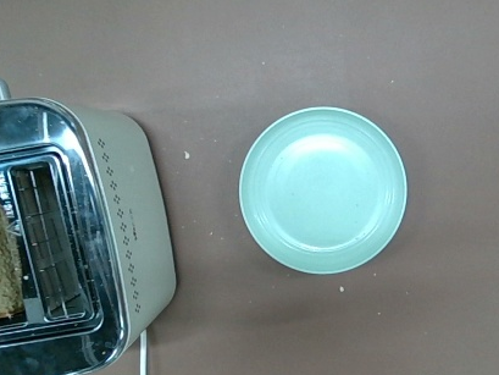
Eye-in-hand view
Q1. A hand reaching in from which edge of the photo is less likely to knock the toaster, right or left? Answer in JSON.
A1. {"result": "right"}

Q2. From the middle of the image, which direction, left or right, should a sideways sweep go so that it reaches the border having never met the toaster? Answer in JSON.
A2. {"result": "right"}

